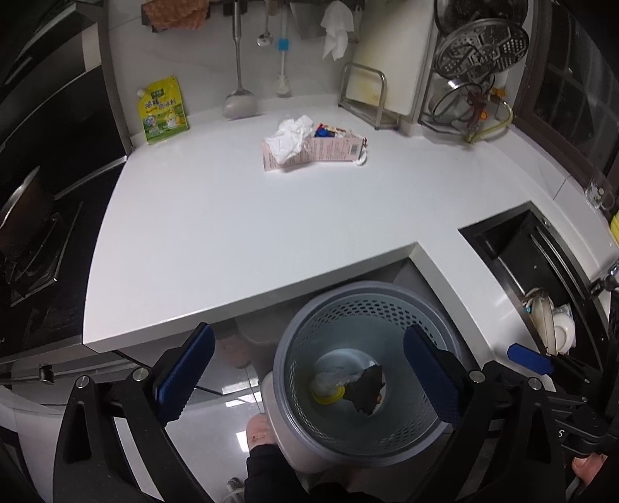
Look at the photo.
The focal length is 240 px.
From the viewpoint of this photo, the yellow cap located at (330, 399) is 0.45 metres away.
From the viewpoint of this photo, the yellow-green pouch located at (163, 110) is 0.46 metres away.
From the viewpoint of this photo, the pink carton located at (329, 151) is 0.41 metres away.
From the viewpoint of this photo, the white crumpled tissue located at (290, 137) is 0.35 metres away.
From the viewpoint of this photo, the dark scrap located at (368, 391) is 0.45 metres away.
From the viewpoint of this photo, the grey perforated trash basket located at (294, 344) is 0.31 metres away.
